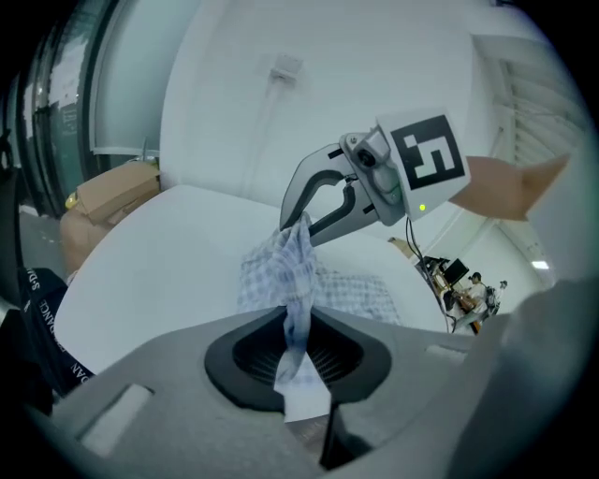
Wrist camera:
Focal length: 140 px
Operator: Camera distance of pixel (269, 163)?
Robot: I'd estimate 507 mm.
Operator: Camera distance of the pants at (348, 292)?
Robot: I'd estimate 325 mm.
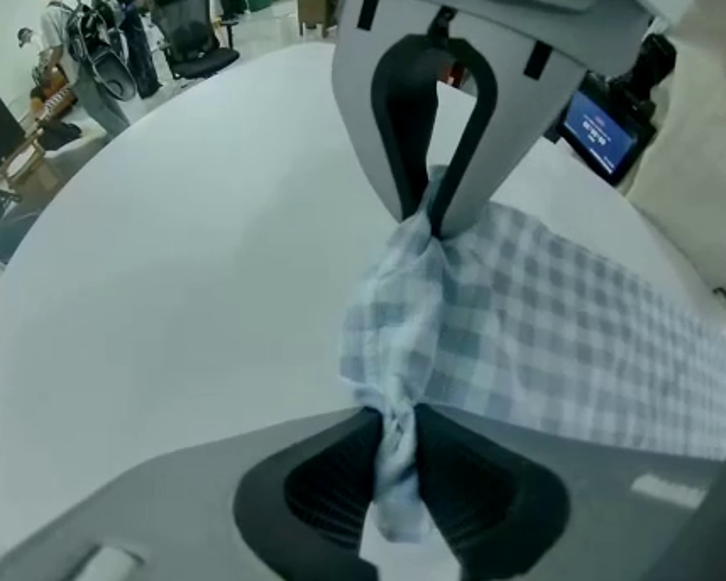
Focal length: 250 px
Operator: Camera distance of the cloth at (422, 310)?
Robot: I'd estimate 118 mm.
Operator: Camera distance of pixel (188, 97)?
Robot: I'd estimate 196 mm.
